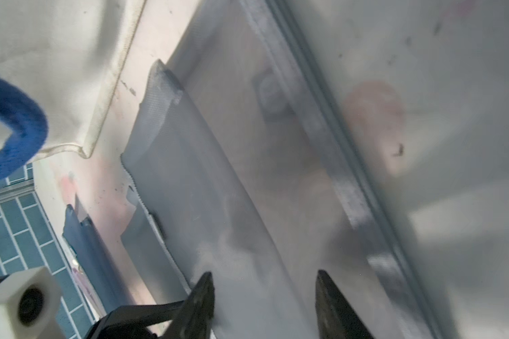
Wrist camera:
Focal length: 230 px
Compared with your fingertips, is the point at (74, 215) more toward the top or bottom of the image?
top

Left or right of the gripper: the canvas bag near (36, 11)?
left

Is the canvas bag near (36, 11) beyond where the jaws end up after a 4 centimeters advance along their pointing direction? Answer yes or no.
yes

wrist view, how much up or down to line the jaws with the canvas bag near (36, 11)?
up by 9.4 centimeters

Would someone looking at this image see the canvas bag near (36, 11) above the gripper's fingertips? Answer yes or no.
yes

